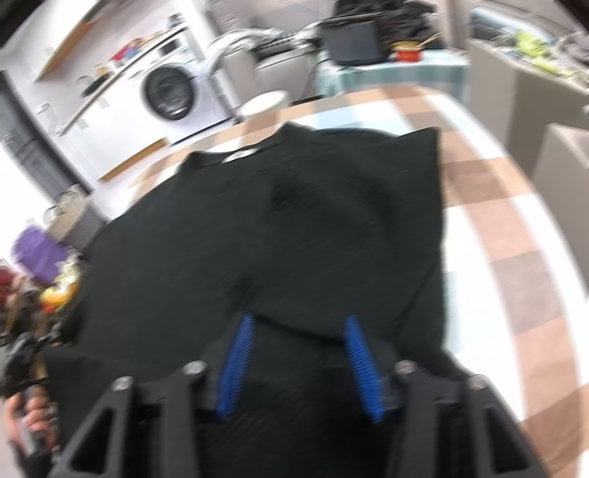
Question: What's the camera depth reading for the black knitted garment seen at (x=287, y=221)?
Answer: Approximately 0.233 metres.

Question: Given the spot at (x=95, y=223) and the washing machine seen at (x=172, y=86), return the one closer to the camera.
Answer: The spot at (x=95, y=223).

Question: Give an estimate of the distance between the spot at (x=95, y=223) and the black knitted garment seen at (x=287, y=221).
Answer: Approximately 1.555 metres.

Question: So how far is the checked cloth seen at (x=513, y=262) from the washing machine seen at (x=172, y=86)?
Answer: Approximately 2.188 metres.

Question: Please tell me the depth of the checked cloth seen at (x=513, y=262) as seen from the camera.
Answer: Approximately 0.140 metres.

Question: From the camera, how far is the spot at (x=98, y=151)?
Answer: Approximately 1.970 metres.

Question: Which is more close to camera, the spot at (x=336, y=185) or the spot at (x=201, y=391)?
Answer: The spot at (x=201, y=391).

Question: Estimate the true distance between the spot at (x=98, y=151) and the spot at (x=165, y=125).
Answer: Approximately 1.015 metres.

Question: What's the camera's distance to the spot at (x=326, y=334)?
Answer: Approximately 0.154 metres.

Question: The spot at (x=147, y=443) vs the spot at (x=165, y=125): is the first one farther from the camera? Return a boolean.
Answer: False

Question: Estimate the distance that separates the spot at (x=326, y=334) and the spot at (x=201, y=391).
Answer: Approximately 0.103 metres.

